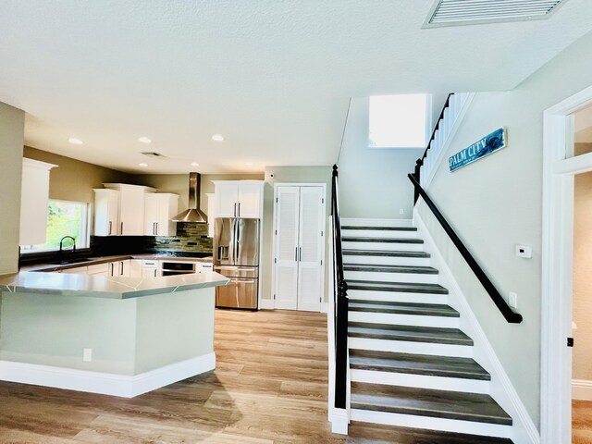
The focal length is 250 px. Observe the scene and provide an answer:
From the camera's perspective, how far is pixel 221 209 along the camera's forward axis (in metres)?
4.81

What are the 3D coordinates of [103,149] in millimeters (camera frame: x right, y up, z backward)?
(-2962, 1115, -3848)

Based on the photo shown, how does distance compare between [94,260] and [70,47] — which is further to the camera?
[94,260]

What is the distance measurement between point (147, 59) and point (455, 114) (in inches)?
123

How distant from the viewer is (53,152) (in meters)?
4.10

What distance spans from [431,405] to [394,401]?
283 millimetres

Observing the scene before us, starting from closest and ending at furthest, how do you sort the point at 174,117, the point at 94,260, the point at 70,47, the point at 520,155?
the point at 70,47, the point at 520,155, the point at 174,117, the point at 94,260

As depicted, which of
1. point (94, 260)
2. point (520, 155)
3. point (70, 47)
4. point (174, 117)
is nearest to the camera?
point (70, 47)

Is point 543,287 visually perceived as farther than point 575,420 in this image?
No

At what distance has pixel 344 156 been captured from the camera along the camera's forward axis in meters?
5.16

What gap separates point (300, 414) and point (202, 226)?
14.8 feet

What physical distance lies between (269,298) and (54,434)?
3.16 m

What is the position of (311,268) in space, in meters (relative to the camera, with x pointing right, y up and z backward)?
(0.28, -0.87, -4.64)

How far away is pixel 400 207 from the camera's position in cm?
497

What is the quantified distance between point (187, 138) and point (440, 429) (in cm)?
395

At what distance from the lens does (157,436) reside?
6.11 ft

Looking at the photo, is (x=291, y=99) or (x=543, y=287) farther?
(x=291, y=99)

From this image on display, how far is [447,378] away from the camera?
84.7 inches

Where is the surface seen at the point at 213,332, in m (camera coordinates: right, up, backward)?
(-0.92, -1.22, -2.77)

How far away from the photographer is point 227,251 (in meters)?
4.70

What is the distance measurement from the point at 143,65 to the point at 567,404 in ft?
11.7

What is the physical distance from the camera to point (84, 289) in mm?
2088

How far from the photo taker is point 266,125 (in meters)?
2.83
